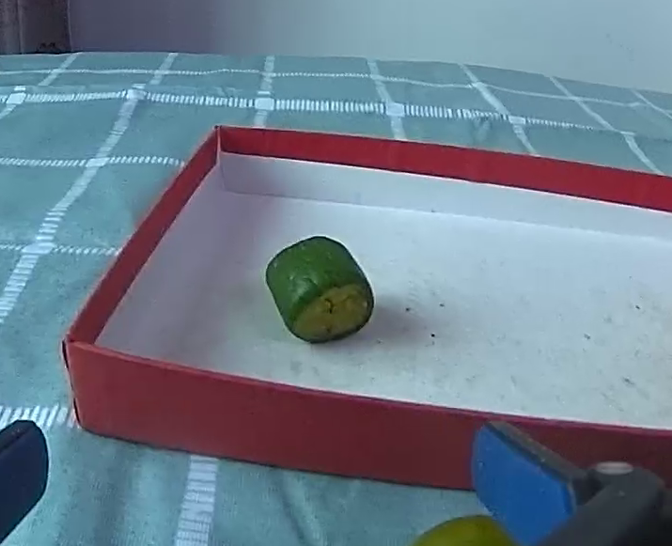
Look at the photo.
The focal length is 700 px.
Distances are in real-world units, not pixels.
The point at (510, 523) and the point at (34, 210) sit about 28.1cm from each other.
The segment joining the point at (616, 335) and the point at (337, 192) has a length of 15.3cm.
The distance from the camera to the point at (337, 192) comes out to 34.8cm.
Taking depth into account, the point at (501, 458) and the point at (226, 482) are 9.3cm apart.
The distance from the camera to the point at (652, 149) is 47.9cm.
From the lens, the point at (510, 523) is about 12.1cm away.
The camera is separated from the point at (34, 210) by 32.2cm.
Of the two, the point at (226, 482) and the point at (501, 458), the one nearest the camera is the point at (501, 458).
